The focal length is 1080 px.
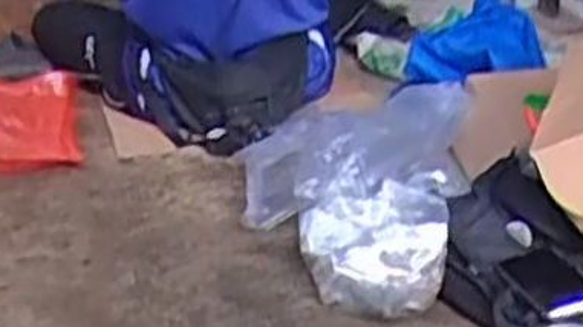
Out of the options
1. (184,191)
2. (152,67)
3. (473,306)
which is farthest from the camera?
(152,67)

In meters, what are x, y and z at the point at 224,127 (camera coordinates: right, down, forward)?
(-0.115, -0.061, 1.843)

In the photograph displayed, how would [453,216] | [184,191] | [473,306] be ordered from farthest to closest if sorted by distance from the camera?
[184,191]
[453,216]
[473,306]

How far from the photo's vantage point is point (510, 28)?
2013 mm

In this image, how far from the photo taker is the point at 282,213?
1.56 metres

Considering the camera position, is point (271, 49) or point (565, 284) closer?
point (565, 284)

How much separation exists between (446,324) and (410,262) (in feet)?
0.29

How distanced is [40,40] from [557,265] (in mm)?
1292

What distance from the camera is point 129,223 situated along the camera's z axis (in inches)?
61.82

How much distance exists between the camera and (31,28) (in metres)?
2.32

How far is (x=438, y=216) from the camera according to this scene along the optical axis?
1381mm

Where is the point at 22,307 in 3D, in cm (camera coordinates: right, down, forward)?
(-33.9, 18.2, 133.5)

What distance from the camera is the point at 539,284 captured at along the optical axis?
4.328 feet

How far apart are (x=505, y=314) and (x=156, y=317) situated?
0.42 m

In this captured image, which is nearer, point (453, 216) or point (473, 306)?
point (473, 306)

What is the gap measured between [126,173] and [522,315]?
0.76 meters

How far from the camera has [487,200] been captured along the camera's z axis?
1437 millimetres

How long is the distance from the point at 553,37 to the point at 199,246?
3.739 feet

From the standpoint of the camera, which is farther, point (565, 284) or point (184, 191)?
point (184, 191)

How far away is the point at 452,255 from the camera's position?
4.320 ft

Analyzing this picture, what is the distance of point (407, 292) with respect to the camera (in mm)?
1274

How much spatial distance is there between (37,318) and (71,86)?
32.23 inches

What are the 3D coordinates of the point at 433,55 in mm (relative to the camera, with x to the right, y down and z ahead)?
(237, -180, 1833)
